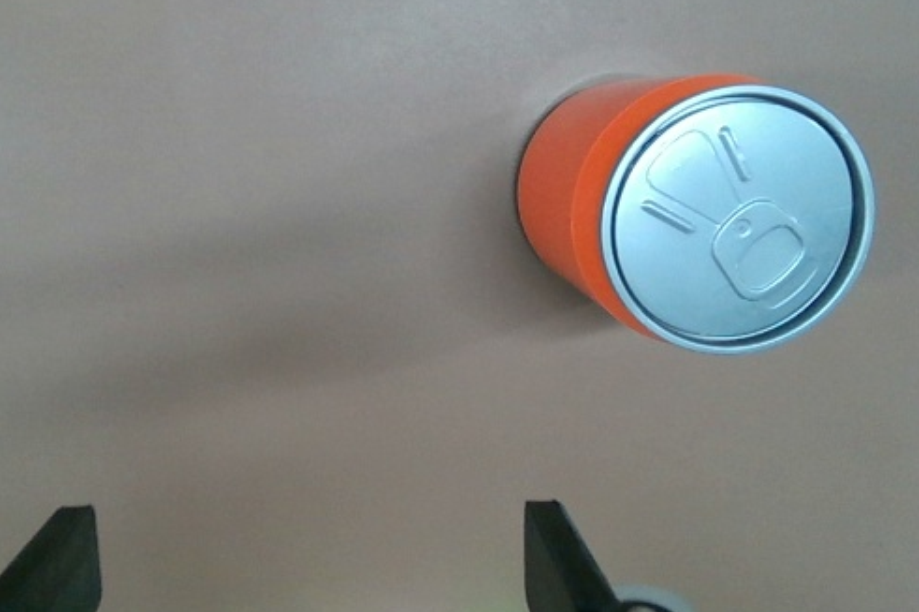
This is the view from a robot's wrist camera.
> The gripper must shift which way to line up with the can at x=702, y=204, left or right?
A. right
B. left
A
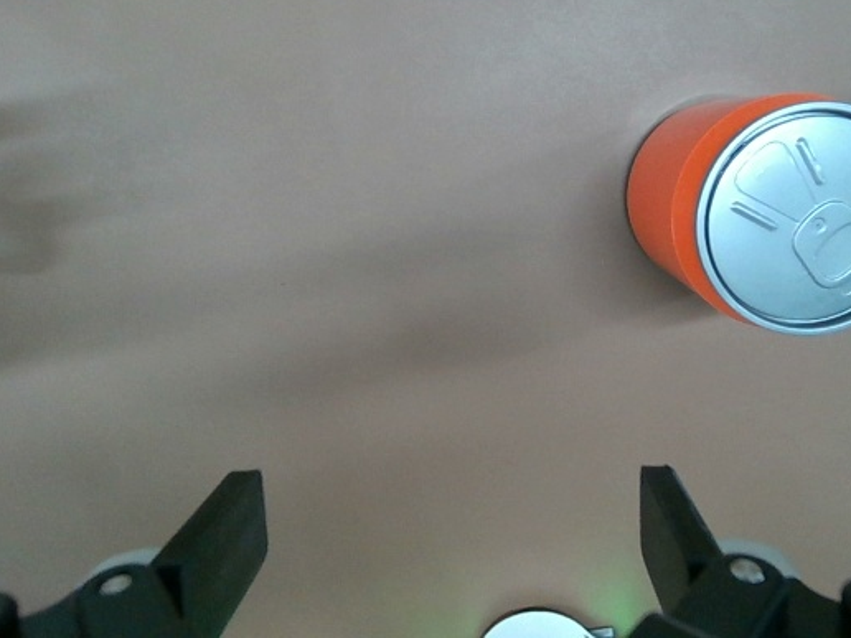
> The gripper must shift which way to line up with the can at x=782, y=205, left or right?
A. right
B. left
A
